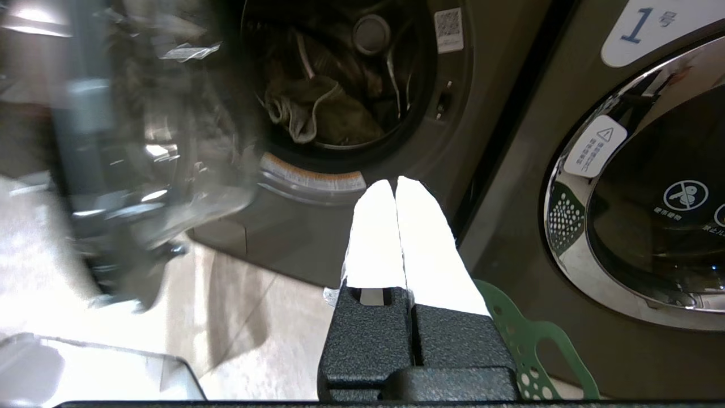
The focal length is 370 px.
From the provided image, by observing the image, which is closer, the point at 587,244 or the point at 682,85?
the point at 682,85

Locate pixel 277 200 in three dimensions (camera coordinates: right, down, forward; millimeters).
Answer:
(-198, -6, 833)

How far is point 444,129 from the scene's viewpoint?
669mm

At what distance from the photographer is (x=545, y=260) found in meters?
0.70

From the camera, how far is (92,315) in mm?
822

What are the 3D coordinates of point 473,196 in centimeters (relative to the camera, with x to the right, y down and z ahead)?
(22.2, -1.3, 74.9)

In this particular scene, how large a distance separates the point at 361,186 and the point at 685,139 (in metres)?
0.54

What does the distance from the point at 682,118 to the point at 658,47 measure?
11.0 cm

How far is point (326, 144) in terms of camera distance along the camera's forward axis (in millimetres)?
838

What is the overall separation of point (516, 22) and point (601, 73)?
13.7cm

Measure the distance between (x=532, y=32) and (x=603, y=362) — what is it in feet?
2.40

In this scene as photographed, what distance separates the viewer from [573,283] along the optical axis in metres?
0.70

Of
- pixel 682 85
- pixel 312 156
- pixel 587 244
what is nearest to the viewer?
pixel 682 85

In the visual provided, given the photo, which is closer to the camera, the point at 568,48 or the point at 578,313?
the point at 568,48

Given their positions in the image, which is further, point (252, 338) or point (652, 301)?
point (252, 338)

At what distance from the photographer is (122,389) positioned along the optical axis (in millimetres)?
499

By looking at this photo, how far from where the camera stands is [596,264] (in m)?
0.67

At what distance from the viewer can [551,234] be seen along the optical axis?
66.3 centimetres

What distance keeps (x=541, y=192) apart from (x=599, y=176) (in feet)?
0.30

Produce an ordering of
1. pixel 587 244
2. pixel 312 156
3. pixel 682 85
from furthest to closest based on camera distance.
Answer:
pixel 312 156, pixel 587 244, pixel 682 85

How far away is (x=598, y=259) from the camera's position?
660 millimetres

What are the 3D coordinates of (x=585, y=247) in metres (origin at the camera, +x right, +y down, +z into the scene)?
(0.396, 0.080, 0.655)

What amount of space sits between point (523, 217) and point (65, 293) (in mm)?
1025
